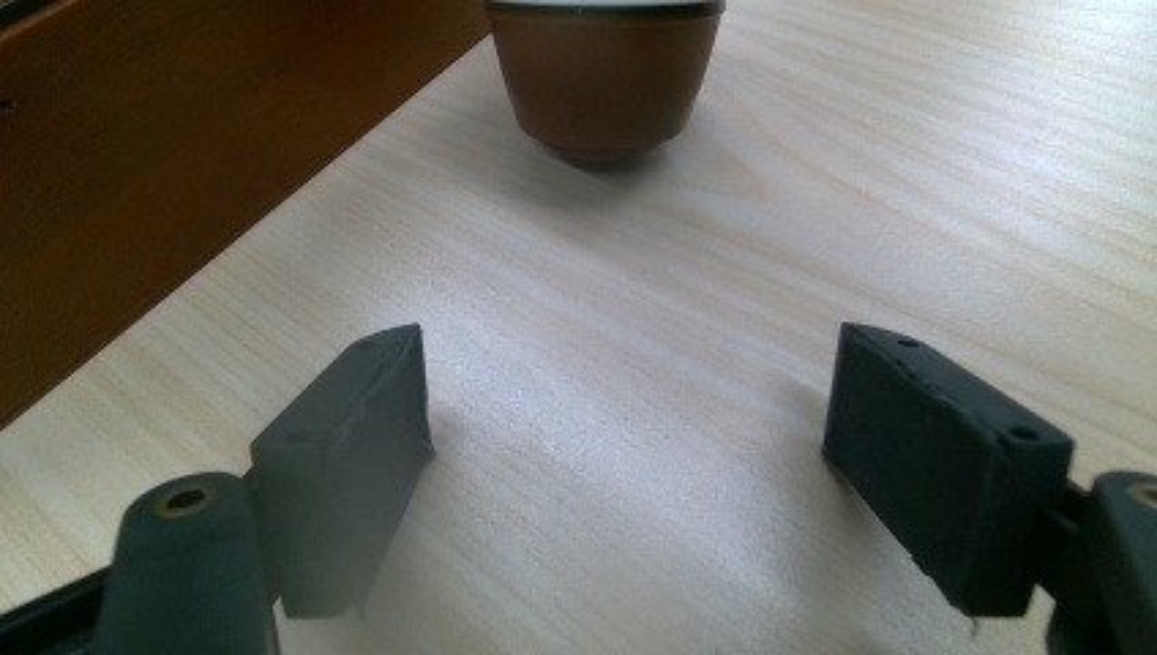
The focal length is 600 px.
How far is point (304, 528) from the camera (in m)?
0.06
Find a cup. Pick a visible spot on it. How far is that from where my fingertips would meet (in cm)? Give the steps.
Where the fingertips would meet: at (624, 361), depth: about 11.2 cm
Cup: at (607, 75), depth: about 10.7 cm
Ahead = object depth - fingertip depth = 10.7 - 11.2 = -0.5 cm
Right of the fingertips: about -0.3 cm
Down from the fingertips: about -5.2 cm
Straight-line distance = sqrt(ahead^2 + right^2 + down^2) = sqrt((-0.5)^2 + (-0.3)^2 + (-5.2)^2) = 5.2 cm
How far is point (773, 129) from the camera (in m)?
0.14
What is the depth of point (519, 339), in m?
0.12
